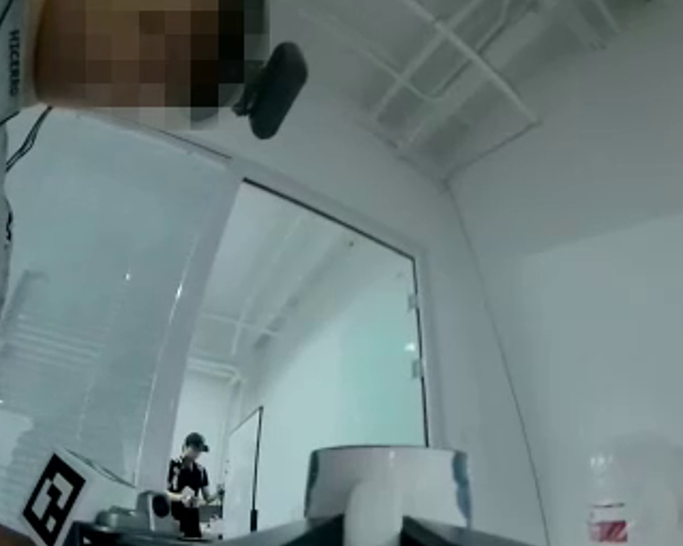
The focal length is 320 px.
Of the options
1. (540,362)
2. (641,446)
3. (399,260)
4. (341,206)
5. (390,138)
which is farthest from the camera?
(390,138)

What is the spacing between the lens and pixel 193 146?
125.0 cm

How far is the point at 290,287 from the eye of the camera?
11.519 feet

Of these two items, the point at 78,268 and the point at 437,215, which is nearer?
the point at 78,268

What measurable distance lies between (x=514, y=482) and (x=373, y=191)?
1502 millimetres

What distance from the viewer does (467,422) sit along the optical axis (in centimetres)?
116.9

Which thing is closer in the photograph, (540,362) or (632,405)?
(632,405)

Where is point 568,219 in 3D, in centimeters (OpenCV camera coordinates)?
(96.4, -27.3, 123.6)

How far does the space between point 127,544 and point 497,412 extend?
1.34m

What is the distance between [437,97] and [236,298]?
2838 mm

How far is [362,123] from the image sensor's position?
6.853 feet

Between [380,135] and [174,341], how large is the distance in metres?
1.81

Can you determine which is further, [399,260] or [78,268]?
[399,260]

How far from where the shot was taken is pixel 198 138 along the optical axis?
1.28 m

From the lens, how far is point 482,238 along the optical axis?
5.454ft

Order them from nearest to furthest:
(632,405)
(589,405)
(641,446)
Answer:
(641,446) < (632,405) < (589,405)

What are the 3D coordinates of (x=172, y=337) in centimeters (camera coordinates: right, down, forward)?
(-46.0, 15.7, 82.4)

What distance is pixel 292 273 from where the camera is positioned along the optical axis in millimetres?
3387

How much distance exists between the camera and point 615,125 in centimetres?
117.1

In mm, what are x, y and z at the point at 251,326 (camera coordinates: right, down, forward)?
(-1111, 629, 3907)

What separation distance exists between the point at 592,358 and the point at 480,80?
168.1 centimetres

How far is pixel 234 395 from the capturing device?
4212 mm

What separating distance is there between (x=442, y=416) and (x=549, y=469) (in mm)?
452
